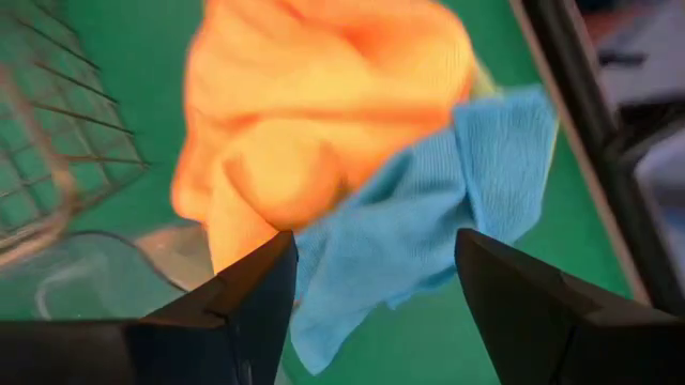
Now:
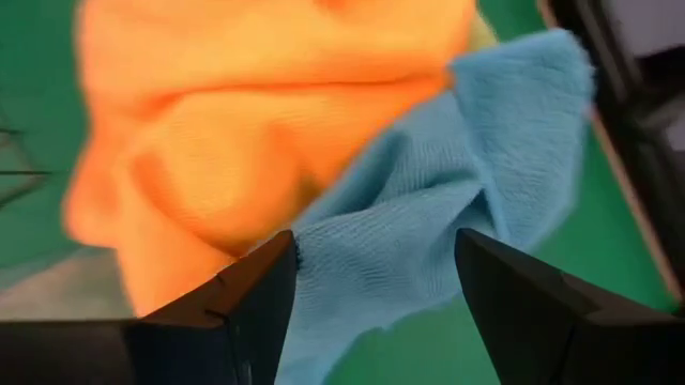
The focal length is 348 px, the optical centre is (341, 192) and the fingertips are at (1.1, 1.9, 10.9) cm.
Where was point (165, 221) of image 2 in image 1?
[245, 207]
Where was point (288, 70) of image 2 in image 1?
[335, 105]
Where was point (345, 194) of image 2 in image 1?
[366, 195]
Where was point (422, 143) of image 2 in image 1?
[426, 163]
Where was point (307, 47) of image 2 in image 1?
[351, 90]
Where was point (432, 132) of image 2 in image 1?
[434, 155]
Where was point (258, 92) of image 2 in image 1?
[313, 119]
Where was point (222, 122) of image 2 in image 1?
[288, 139]
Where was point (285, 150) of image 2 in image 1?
[329, 161]
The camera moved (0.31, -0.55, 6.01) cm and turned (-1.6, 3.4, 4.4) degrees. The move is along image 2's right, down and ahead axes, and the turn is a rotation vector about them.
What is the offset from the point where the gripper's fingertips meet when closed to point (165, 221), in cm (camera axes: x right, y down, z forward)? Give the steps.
Match in image 1: (245, 207)
Lens distortion: small
Corrected for the turn = (245, 207) rotated by (1.6, -3.4, -4.4) degrees = (224, 206)
Shift in x = 224 - 165 = 59 px
Pixels from centre = 224 - 341 = -117 px
Depth = (focal length * move right - pixels from centre * move ahead) / shift = (348 * 0.31 - (-117) * 6.01) / 59 = (107.88 - (-703.17)) / 59 = 811.05 / 59 = 13.7 cm
Right of the camera = (x - centre x) * depth / focal length = (165 - 341) * 13.7 / 348 = -6.9 cm
Down from the camera = (y - centre y) * depth / focal length = (221 - 192) * 13.7 / 348 = 1.1 cm
From the fingertips = (right, down, depth) - fingertips = (-6.9, 1.1, 13.7) - (1.1, 1.9, 10.9) = (-8.0, -0.8, 2.8) cm
Between the fingers? no
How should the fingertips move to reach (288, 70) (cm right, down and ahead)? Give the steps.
Match in image 1: (335, 105)
Lens distortion: small
Corrected for the turn = (335, 105) rotated by (1.6, -3.4, -4.4) degrees = (307, 96)
Shift in y = 96 - 70 = 26 px
Pixels from centre = 96 - 192 = -96 px
Depth = (focal length * move down - pixels from centre * move ahead) / shift = (348 * (-0.55) - (-96) * 6.01) / 26 = (-191.4 - (-576.96)) / 26 = 385.56 / 26 = 14.8 cm
Right of the camera = (x - centre x) * depth / focal length = (288 - 341) * 14.8 / 348 = -2.3 cm
Down from the camera = (y - centre y) * depth / focal length = (70 - 192) * 14.8 / 348 = -5.2 cm
From the fingertips = (right, down, depth) - fingertips = (-2.3, -5.2, 14.8) - (1.1, 1.9, 10.9) = (-3.4, -7.1, 3.9) cm
Between the fingers? no
